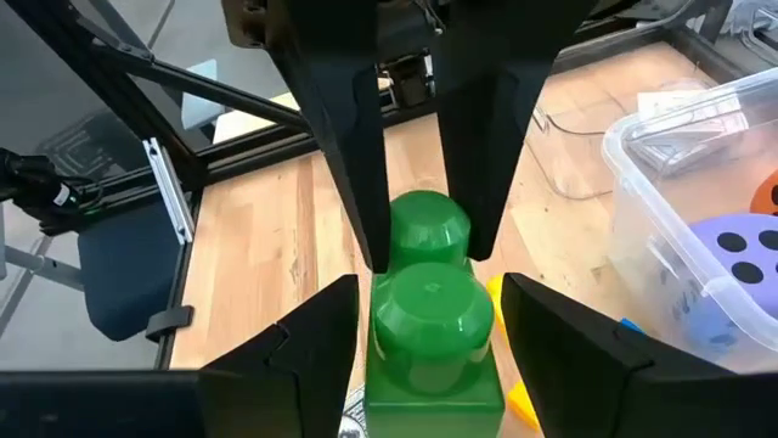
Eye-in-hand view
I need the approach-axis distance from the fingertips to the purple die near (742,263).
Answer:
15.0 centimetres.
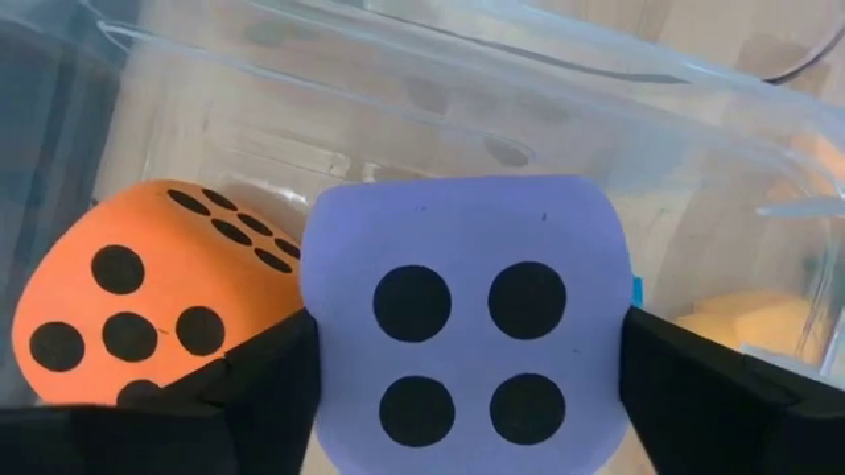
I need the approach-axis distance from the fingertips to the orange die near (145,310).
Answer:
2.5 centimetres.
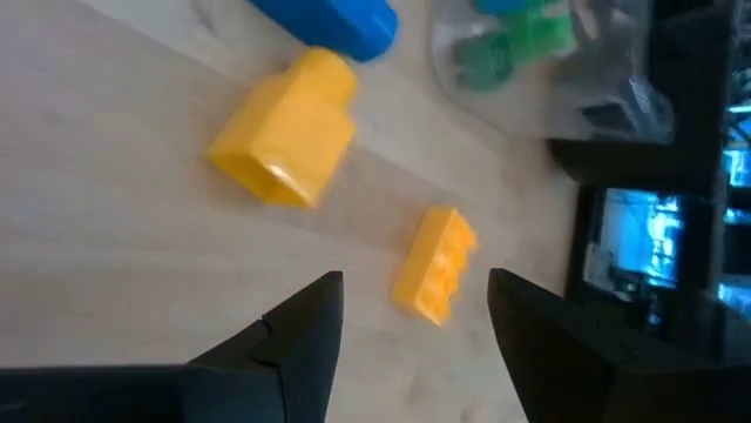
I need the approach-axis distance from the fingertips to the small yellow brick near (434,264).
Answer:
9.7 centimetres.
